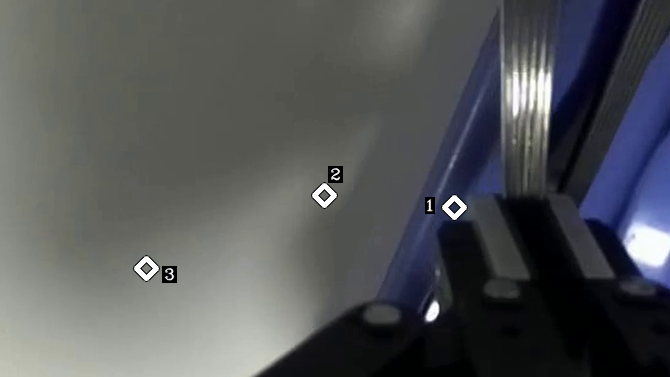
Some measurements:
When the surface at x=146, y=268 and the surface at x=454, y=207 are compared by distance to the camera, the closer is the surface at x=454, y=207.
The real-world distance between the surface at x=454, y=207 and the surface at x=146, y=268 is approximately 13.4 cm.
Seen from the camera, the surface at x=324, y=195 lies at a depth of 28.8 cm.
